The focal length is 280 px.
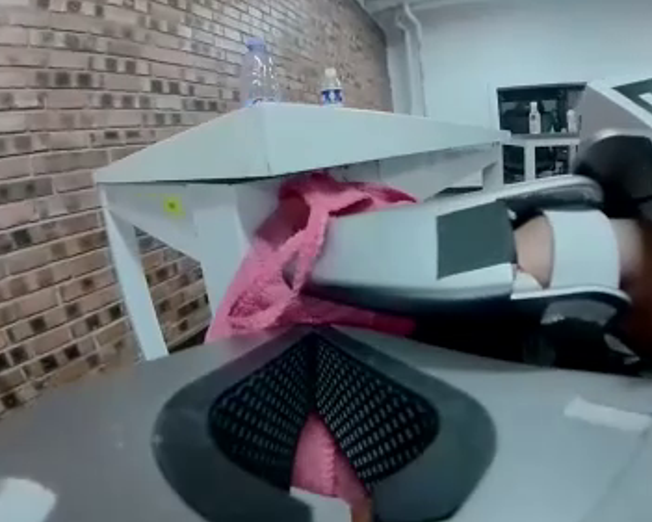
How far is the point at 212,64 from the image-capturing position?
0.94 metres

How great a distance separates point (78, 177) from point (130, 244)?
408 mm

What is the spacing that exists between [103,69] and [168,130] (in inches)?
12.24

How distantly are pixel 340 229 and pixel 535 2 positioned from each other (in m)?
4.31

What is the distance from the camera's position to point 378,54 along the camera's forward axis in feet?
9.23

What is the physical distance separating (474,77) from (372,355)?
3908 millimetres

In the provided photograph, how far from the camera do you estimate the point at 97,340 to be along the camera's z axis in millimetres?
754

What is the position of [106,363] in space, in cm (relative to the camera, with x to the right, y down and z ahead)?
(-70.0, 37.5, 78.8)

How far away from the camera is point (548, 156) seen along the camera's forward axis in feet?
7.70

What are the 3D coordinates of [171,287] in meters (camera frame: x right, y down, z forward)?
(-0.569, 0.117, 0.983)

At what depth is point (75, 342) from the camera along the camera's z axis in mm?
689

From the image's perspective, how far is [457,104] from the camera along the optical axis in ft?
9.75

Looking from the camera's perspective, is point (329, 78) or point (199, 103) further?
point (199, 103)

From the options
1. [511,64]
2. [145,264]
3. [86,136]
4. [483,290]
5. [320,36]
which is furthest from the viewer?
[511,64]

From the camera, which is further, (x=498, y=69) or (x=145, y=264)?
(x=498, y=69)

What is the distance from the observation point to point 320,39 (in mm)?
1642

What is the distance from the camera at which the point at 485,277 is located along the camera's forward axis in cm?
6.7

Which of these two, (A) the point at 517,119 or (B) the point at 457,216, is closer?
(B) the point at 457,216

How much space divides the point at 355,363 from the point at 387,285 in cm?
2.9

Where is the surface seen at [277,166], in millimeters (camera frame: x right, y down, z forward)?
(-15, -30, 85)

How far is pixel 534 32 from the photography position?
2.19m

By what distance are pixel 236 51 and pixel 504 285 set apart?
1.45 meters

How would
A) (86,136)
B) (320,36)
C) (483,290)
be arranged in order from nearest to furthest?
(483,290) → (86,136) → (320,36)
